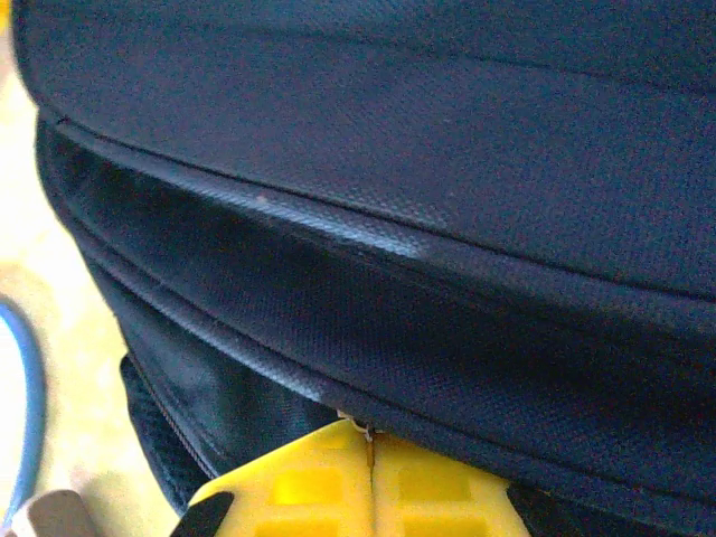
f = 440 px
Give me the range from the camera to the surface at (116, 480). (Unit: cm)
21.8
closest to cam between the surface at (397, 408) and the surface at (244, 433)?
surface at (397, 408)
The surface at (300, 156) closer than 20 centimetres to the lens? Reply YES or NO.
YES
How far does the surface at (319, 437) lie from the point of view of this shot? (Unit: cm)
8.1
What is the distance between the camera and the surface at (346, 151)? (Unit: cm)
8.0
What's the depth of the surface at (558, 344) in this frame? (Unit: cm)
6.8
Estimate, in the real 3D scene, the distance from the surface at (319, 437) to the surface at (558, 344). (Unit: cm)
4.5
